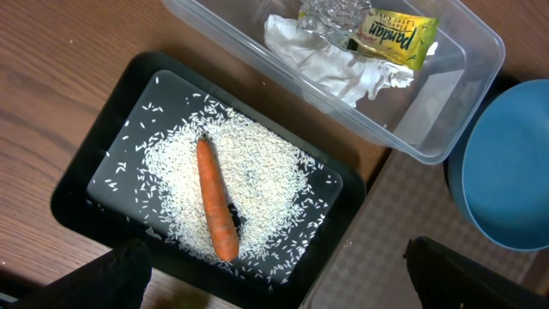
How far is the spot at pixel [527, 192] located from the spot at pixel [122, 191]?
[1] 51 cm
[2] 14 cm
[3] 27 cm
[1]
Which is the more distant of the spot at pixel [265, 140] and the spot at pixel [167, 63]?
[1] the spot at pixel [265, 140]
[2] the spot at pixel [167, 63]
[1]
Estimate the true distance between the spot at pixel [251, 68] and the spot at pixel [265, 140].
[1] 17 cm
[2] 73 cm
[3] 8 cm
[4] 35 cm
[3]
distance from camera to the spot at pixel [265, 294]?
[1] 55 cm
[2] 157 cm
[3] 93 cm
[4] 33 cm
[4]
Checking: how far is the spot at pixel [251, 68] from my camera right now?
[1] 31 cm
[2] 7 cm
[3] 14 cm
[1]
